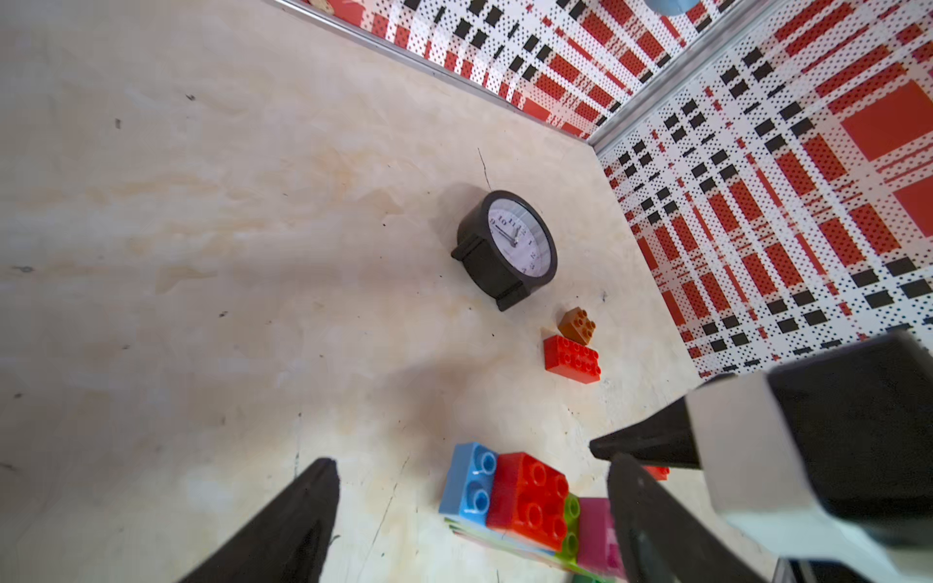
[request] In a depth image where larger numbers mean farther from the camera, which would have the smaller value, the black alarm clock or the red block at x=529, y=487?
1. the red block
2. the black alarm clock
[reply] 1
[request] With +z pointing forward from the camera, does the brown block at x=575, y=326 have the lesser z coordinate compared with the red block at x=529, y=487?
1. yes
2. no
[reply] 2
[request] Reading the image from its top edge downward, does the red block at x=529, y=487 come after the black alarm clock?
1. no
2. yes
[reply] 2
